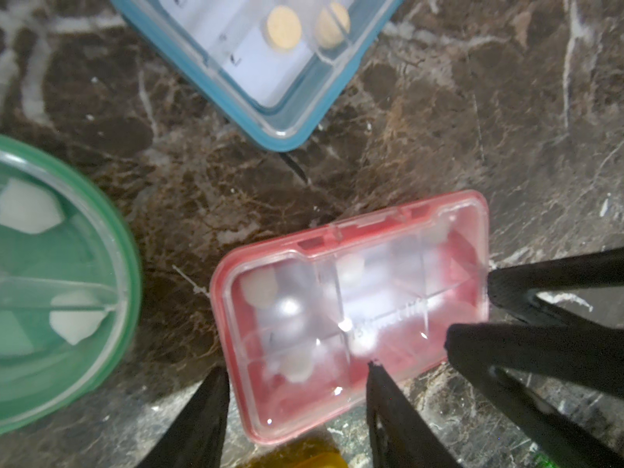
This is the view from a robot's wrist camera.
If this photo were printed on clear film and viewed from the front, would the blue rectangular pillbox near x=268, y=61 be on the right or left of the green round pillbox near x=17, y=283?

Right.

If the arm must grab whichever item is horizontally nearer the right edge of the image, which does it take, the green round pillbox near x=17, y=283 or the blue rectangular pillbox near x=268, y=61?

The blue rectangular pillbox.

